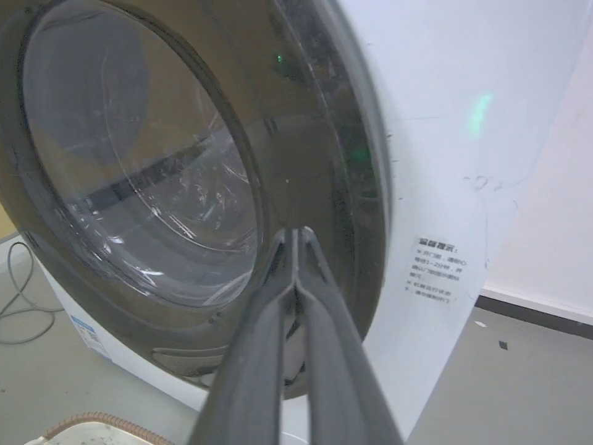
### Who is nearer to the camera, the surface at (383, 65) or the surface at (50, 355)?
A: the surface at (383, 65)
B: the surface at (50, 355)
A

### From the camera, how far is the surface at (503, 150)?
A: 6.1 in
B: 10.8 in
A

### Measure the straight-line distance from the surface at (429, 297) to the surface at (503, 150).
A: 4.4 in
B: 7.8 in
A

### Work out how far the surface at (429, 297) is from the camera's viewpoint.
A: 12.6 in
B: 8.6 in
B

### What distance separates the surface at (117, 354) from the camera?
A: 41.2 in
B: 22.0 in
B

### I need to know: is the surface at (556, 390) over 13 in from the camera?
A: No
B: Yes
B

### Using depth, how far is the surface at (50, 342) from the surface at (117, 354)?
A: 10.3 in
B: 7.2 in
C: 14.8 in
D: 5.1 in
A

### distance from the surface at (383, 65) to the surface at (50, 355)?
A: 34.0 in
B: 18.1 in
A

